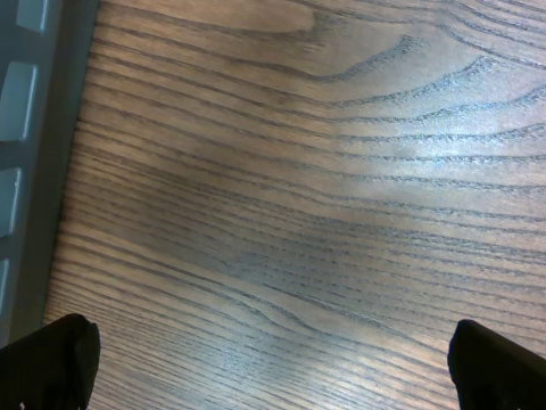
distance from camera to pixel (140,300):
19 centimetres.
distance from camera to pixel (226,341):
19 centimetres.
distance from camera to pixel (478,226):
16 centimetres.
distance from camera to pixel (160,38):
16 centimetres.
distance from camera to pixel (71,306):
19 centimetres.
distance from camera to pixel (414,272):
16 centimetres.
